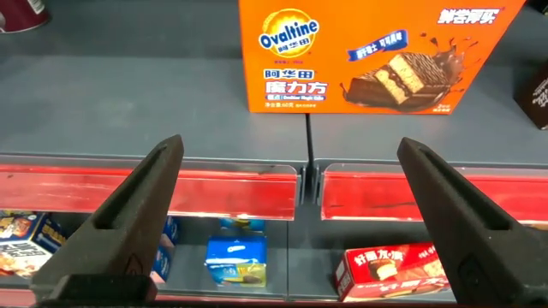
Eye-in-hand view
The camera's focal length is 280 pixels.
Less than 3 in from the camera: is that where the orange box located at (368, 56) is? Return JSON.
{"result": false}
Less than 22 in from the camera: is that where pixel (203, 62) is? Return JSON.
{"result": true}
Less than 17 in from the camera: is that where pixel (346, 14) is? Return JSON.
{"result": true}
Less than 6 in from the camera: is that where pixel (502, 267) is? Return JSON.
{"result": true}
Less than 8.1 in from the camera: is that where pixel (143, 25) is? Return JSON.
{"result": false}
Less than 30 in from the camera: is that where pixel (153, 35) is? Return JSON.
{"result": true}
